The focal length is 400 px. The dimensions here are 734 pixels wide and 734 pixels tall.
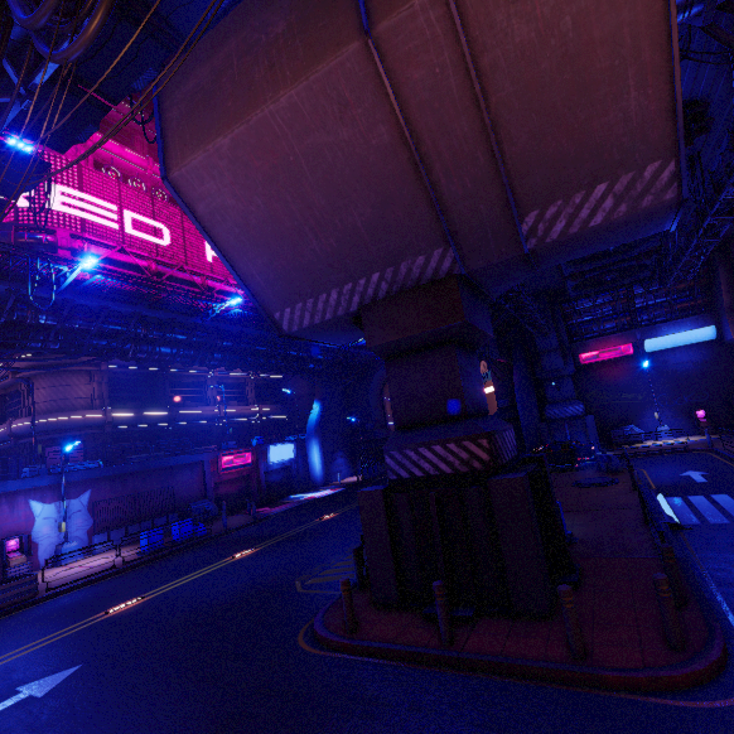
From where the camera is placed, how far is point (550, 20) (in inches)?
254

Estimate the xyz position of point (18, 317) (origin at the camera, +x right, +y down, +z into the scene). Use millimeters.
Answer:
(-14841, -2110, 17547)

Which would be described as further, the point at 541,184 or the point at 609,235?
the point at 609,235

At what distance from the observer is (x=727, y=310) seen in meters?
27.3

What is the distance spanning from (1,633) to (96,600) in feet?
8.13

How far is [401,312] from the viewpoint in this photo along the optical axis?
33.6 ft

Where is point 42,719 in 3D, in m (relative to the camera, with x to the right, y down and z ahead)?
(-6.06, 6.59, 7.54)

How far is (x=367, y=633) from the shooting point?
27.1 ft

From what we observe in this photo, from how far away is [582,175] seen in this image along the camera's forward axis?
7.69m

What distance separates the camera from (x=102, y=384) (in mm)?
30931

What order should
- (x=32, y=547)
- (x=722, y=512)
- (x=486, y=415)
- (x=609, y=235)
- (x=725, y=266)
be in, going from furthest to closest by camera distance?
(x=725, y=266) > (x=32, y=547) > (x=722, y=512) > (x=486, y=415) > (x=609, y=235)

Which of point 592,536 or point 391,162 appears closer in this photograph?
point 391,162

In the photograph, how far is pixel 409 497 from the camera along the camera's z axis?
9.42 meters

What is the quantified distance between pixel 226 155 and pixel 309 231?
2372 mm

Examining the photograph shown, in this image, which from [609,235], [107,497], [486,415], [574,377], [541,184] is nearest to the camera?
[541,184]

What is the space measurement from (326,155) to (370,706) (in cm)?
1017

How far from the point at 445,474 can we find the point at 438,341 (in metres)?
3.23

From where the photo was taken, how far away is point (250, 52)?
28.5ft

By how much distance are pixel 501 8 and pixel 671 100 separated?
10.5 ft

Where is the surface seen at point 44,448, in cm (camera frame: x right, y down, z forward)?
(-2278, 578, 2893)

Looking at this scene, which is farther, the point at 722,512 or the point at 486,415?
the point at 722,512

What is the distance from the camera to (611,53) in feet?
21.4

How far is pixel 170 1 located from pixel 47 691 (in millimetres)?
19640
